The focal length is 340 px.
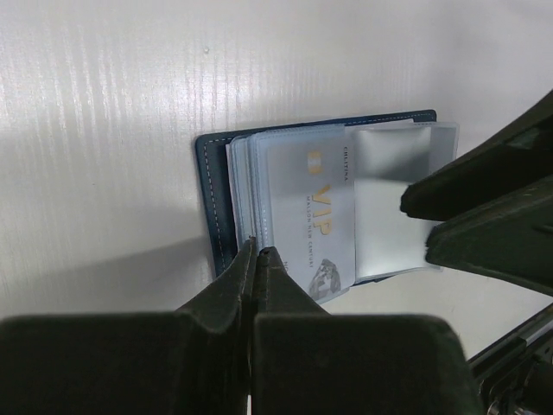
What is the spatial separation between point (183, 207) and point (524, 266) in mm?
137

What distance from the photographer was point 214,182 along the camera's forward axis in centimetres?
15.3

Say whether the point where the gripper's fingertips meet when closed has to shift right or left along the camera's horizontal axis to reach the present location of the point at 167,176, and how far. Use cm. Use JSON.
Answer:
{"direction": "left", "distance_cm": 4.1}

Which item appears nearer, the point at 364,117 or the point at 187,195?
the point at 187,195

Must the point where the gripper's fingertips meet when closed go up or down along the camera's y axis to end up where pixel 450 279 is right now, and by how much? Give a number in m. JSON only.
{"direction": "down", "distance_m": 0.040}

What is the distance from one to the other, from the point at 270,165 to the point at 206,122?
34mm

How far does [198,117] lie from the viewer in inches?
5.76

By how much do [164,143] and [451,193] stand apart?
0.422 feet

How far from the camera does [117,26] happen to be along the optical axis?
0.124 metres

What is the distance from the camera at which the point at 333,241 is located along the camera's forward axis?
0.186m

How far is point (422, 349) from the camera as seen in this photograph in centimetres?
3.1

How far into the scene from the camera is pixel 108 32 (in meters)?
0.123

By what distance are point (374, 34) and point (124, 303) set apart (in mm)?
193

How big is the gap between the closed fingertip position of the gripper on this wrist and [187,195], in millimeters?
43

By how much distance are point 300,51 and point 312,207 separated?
0.257 ft

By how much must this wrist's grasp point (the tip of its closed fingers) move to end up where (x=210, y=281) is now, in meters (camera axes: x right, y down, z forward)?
(-0.027, 0.015, 0.014)

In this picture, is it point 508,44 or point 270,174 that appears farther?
point 508,44

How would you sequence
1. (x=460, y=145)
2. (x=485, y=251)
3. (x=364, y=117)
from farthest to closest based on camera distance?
(x=460, y=145) → (x=364, y=117) → (x=485, y=251)

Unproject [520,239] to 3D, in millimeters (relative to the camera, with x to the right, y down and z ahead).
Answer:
(85, 10, 118)

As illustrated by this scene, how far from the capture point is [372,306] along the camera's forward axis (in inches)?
9.33

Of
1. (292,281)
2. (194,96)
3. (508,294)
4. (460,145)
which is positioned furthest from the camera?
(508,294)

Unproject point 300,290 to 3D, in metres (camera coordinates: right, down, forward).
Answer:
(0.006, 0.022, 0.093)

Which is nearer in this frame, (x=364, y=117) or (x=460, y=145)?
(x=364, y=117)

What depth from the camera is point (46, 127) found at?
0.118m

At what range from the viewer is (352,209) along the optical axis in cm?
19.0

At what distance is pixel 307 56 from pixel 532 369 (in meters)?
0.473

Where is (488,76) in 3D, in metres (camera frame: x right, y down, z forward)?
(0.169, -0.109, 0.269)
